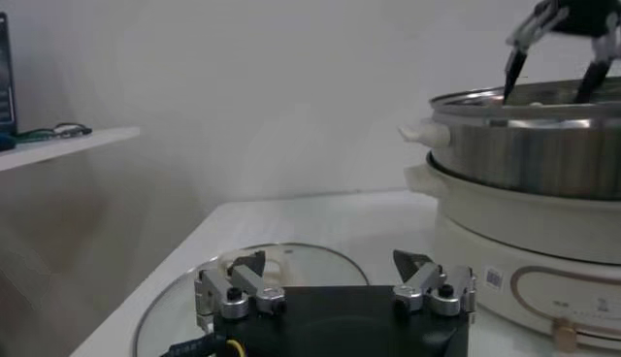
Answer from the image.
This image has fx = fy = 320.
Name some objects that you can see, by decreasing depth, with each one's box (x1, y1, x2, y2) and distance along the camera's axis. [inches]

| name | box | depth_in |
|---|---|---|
| white shelf | [0, 127, 140, 171] | 16.8 |
| white electric cooker | [401, 81, 621, 352] | 10.5 |

